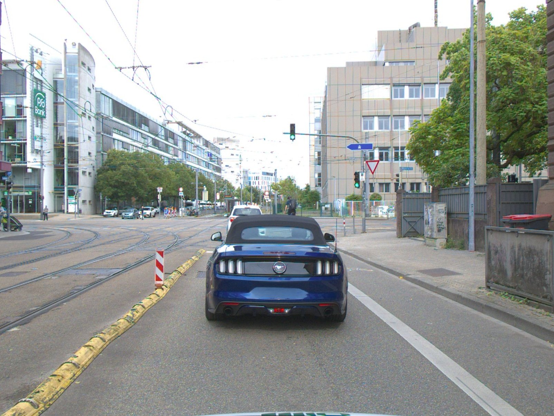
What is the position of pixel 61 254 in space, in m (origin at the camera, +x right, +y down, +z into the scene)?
(-6.97, 1.44, 18.07)

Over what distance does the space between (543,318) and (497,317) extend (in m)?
0.84

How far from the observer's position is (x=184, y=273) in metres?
12.6

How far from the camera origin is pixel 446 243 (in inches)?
700

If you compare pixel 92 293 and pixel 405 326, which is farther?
pixel 92 293

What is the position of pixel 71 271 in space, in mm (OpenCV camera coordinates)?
(-4830, 1430, 13173)

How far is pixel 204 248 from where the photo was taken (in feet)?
65.4

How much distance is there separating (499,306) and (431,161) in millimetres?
21073

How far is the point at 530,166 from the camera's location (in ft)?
59.6

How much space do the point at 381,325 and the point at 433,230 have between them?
458 inches

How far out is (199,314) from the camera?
7.98m

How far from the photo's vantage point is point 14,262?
1542 centimetres

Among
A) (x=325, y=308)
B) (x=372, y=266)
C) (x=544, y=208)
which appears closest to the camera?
(x=325, y=308)

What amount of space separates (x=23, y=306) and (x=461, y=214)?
13113 millimetres

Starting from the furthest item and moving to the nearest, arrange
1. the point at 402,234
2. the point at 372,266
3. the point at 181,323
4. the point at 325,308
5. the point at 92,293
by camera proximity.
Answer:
the point at 402,234, the point at 372,266, the point at 92,293, the point at 181,323, the point at 325,308

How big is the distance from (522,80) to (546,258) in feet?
62.5

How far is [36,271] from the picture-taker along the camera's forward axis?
13.1m

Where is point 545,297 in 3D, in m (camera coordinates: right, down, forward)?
(3.79, 1.20, 7.89)

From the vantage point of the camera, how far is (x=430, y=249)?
1728 centimetres

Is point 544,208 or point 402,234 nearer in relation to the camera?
point 544,208

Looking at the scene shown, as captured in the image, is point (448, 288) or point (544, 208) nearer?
point (448, 288)

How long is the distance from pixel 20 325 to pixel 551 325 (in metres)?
6.64

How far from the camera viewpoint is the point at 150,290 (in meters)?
10.1
